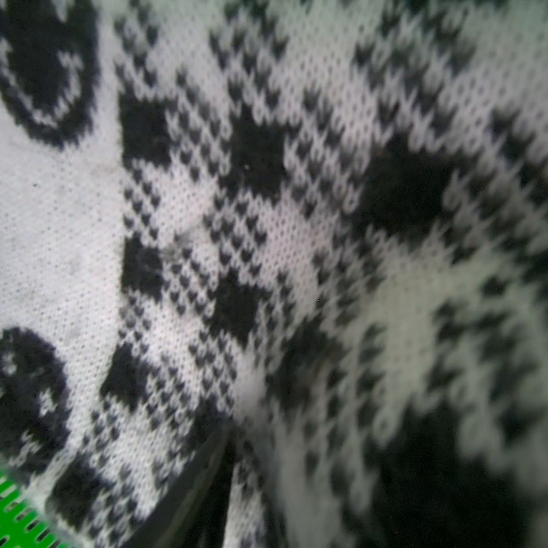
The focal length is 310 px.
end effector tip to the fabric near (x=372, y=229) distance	0.07 m
